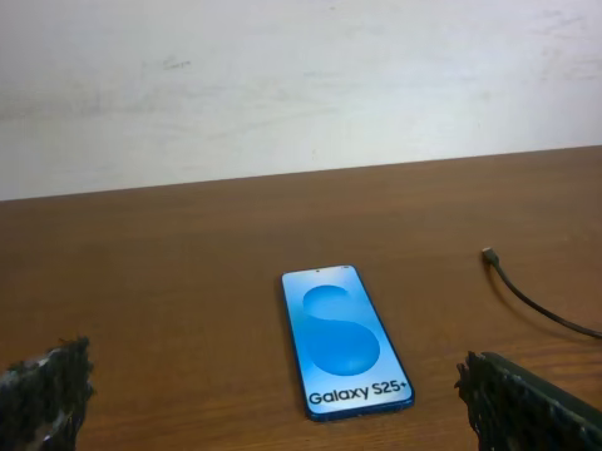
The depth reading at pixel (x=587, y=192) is 0.545 m.
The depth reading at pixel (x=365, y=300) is 0.371 m.
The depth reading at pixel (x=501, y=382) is 0.086 m.
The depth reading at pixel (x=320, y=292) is 0.382 m.
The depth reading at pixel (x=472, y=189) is 0.564 m.
